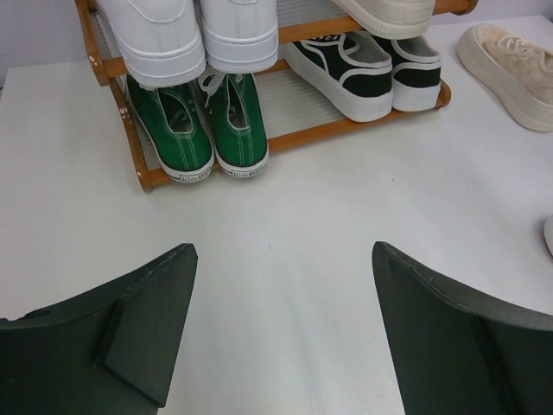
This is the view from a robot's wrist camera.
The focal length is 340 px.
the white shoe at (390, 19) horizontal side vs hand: right
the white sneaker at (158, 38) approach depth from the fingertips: 0.209m
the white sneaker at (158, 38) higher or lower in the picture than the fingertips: higher
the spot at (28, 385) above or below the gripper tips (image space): below
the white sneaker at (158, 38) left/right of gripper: left
